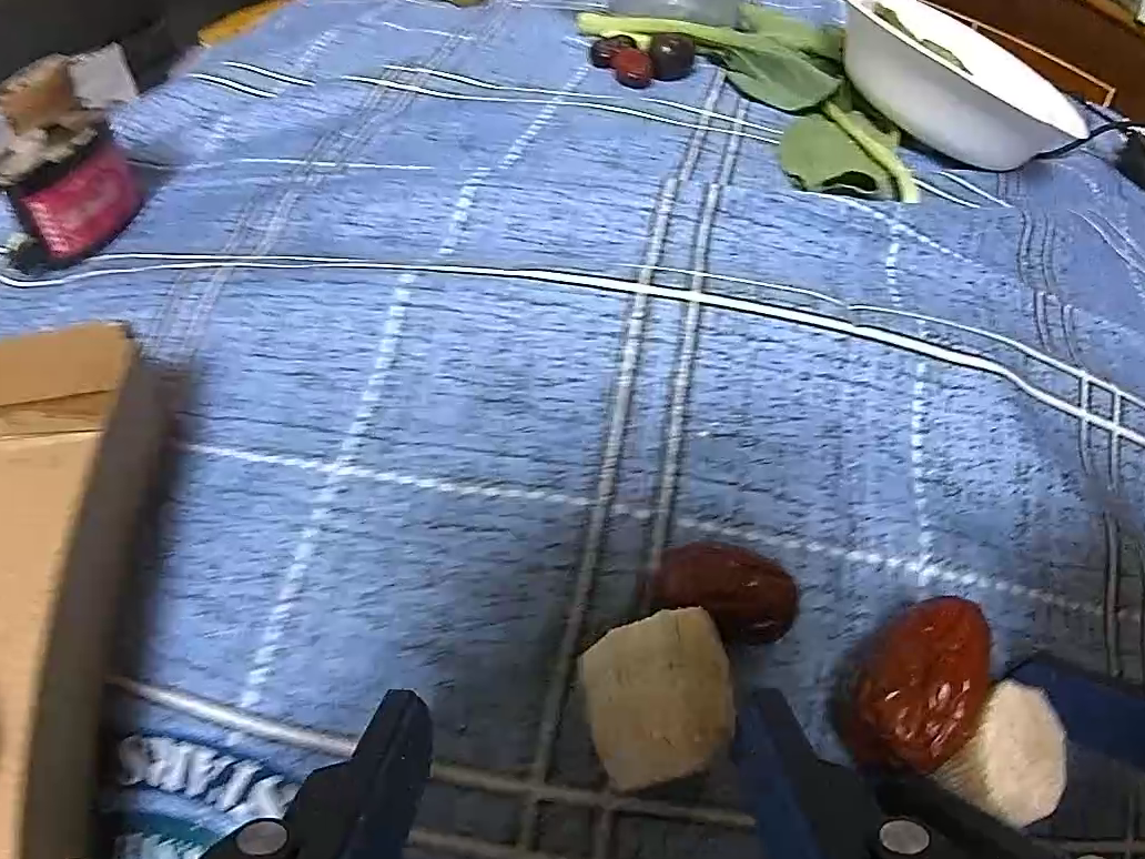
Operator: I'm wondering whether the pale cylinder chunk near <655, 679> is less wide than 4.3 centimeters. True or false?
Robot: True.
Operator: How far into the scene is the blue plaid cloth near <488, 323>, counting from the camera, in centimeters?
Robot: Close to 19.4 centimeters.
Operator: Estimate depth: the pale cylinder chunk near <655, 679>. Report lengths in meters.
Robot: Maybe 0.122 meters.
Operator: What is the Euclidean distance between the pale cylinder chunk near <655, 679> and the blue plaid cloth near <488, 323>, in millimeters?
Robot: Just about 121 millimeters.
